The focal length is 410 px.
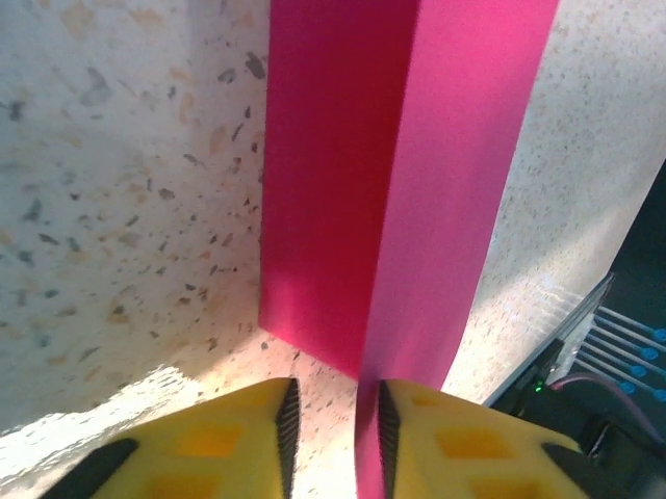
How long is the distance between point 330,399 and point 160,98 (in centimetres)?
11.8

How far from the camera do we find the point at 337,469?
18.0cm

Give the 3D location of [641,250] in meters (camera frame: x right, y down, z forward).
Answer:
(0.448, 0.002, 0.582)

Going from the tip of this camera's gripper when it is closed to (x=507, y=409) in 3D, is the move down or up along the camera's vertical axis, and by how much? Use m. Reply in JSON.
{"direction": "down", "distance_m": 0.125}

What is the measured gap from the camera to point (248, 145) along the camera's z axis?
0.079 m

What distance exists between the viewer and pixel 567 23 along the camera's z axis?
15.1 cm

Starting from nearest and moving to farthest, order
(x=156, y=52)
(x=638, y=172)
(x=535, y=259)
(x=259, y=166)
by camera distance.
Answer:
(x=156, y=52)
(x=259, y=166)
(x=535, y=259)
(x=638, y=172)

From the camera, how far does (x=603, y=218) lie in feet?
1.205

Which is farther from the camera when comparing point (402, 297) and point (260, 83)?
point (402, 297)

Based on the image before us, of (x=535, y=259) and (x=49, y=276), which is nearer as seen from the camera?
(x=49, y=276)

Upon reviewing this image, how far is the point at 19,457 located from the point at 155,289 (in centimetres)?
3.8

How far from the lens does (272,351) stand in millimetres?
112

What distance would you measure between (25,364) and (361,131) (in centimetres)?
6.9

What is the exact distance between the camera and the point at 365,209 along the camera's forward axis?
74 millimetres

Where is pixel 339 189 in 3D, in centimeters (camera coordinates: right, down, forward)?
(0.1, -1.1, 7.5)

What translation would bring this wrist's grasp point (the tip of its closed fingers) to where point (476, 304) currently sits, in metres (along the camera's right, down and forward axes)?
(0.075, -0.005, 0.123)

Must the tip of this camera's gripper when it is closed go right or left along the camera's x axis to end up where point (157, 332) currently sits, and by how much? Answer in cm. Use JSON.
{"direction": "left", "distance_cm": 3.7}

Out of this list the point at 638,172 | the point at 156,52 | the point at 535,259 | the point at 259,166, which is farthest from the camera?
the point at 638,172

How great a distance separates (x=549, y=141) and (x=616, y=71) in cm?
7.0

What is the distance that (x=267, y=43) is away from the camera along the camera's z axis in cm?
7.3

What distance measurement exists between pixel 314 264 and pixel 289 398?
0.028 metres

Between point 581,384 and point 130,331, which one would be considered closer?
point 130,331

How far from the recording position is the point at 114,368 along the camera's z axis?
3.12 inches

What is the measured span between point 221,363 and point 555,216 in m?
0.231

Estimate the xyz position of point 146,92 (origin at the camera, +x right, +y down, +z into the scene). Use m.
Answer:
(-0.029, -0.024, 0.062)

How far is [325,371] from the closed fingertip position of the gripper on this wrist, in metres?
0.044

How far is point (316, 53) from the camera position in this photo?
0.222 feet
